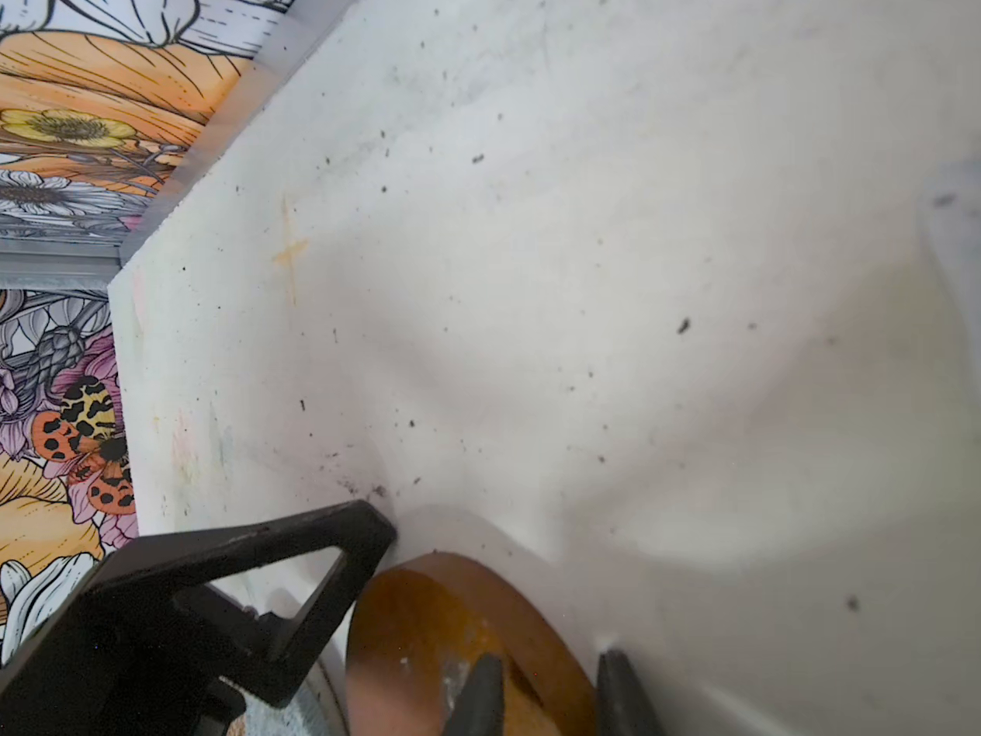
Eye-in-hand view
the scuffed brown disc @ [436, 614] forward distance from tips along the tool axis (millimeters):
21
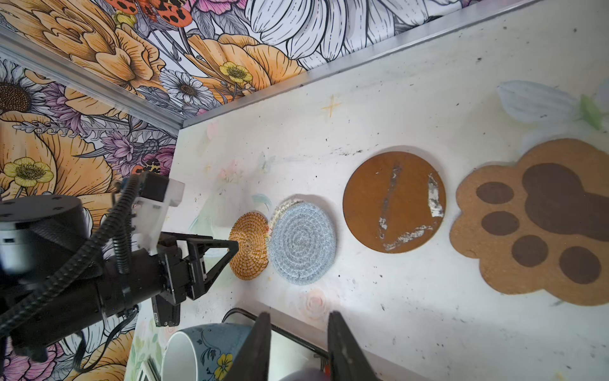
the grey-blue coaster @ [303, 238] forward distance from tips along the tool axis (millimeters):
182
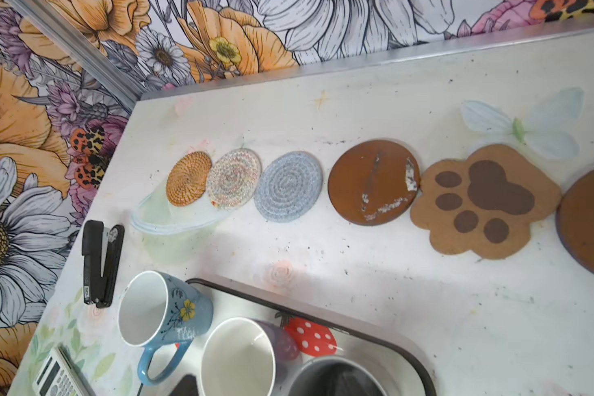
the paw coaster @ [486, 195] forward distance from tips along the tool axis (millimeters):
210
